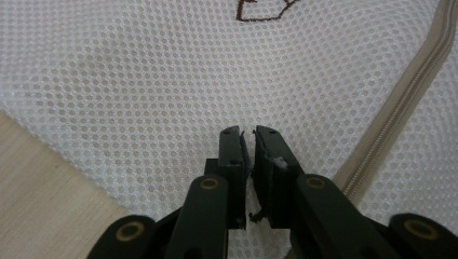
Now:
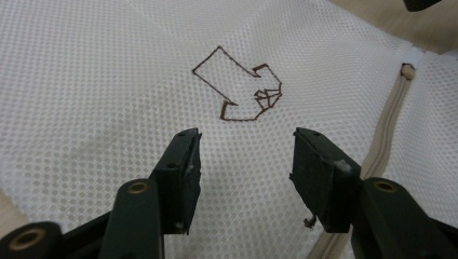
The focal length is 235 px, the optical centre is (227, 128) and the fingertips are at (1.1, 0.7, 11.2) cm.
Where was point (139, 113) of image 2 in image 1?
[140, 18]
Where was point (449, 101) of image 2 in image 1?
out of view
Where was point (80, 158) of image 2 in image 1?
[81, 73]
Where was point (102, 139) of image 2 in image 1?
[101, 51]
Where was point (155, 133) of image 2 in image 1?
[161, 40]
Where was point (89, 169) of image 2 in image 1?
[93, 86]
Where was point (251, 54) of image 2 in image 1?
out of view
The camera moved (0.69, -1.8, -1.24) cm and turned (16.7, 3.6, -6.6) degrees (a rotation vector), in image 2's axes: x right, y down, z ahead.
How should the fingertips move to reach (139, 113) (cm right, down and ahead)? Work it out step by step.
In image 1: (140, 18)
Lens distortion: small
Corrected for the turn = (140, 18) rotated by (-16.7, -3.6, 6.6) degrees = (140, 83)
Shift in y = 83 - 113 = -30 px
Pixels from centre = 83 - 128 = -45 px
Depth = (focal length * move down - pixels from centre * move ahead) / shift = (235 * (-1.8) - (-45) * (-1.24)) / (-30) = (-423 - 55.8) / (-30) = -478.8 / (-30) = 16.0 cm
Right of the camera = (x - centre x) * depth / focal length = (139 - 227) * 16.0 / 235 = -6.0 cm
Down from the camera = (y - centre y) * depth / focal length = (113 - 128) * 16.0 / 235 = -1.0 cm
Offset = (right, down, depth) - fingertips = (-6.0, -1.0, 16.0) - (1.1, 0.7, 11.2) = (-7.1, -1.7, 4.8) cm
If I closed now, would that point be between the fingertips? no
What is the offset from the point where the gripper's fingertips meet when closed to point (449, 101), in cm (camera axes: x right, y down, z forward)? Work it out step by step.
In image 1: out of view, so can't triangulate
Depth ~ 18.2 cm
Right of the camera ~ 17.4 cm
Down from the camera ~ -2.1 cm
Offset = (right, down, depth) - fingertips = (17.4, -2.1, 18.2) - (1.1, 0.7, 11.2) = (16.3, -2.8, 7.0) cm
If I closed now, would that point be between the fingertips? no
